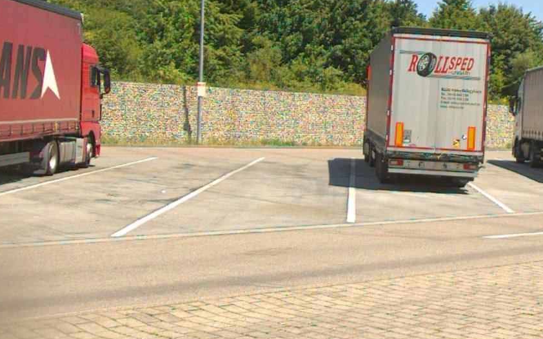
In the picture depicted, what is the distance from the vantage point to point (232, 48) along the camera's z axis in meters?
53.4

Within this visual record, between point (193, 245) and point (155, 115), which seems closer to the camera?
point (193, 245)

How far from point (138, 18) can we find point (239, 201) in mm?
32792

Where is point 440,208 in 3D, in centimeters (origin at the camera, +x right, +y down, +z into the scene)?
(362, 81, 2216)

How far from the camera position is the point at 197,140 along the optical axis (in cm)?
4869

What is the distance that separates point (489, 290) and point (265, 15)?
47.9 metres

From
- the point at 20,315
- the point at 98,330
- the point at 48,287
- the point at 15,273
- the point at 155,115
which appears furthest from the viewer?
the point at 155,115

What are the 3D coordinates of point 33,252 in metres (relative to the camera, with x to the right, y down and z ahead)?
(-3.01, 1.00, 13.61)

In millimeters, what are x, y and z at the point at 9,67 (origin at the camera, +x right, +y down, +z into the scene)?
(-5549, -2084, 22801)

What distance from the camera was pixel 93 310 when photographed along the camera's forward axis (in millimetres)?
8818

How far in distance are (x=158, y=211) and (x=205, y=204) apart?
1.81 metres

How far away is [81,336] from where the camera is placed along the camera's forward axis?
7.18 m

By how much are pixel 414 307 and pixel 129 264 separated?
14.9ft

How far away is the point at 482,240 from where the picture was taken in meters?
15.4

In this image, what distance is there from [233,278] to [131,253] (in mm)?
2952

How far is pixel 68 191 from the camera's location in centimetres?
2299

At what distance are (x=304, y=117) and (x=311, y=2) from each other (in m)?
8.08

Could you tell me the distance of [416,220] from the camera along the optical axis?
19.7 meters

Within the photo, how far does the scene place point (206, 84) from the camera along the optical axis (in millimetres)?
48271

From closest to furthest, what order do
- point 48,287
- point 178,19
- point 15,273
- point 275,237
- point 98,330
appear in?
point 98,330, point 48,287, point 15,273, point 275,237, point 178,19

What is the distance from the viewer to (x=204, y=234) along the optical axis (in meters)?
16.2

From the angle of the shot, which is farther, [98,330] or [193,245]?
[193,245]

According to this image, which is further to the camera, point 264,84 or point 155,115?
point 264,84
